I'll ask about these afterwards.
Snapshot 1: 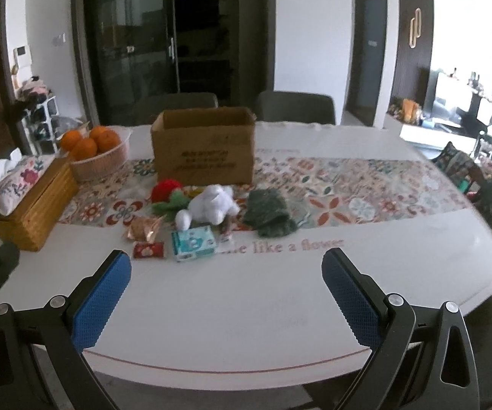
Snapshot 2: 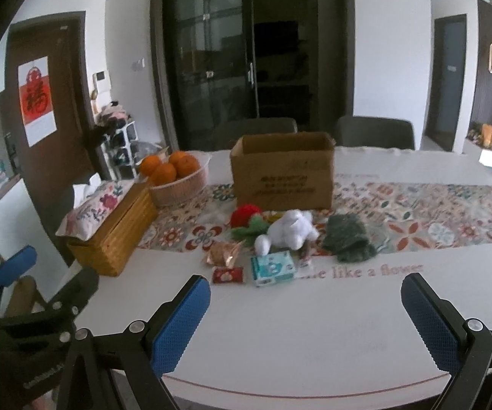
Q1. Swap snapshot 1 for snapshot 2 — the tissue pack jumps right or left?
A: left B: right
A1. B: right

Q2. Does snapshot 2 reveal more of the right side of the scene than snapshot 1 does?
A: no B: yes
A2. A: no

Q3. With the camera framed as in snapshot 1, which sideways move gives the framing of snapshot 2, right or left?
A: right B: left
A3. B: left

